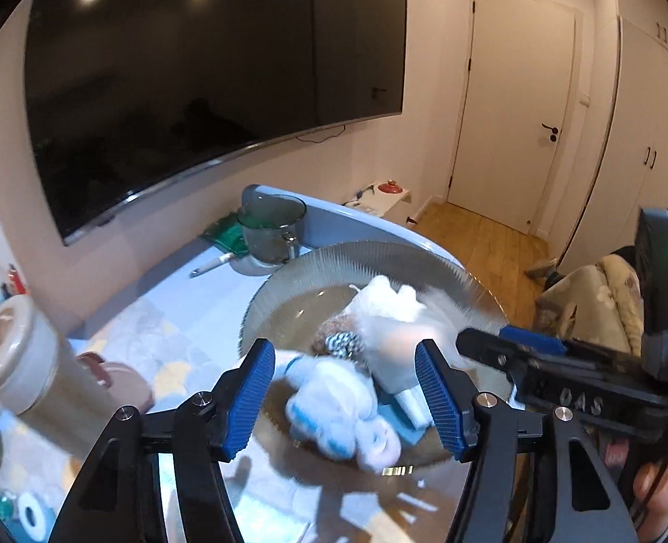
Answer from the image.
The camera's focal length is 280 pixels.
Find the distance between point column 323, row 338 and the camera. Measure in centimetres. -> 29.6 cm
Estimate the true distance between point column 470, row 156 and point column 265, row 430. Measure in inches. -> 99.5 in
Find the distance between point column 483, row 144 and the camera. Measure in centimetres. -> 195.6 cm
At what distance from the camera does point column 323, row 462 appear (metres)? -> 0.212 m
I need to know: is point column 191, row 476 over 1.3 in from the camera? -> yep
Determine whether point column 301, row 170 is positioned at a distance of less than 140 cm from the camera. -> yep
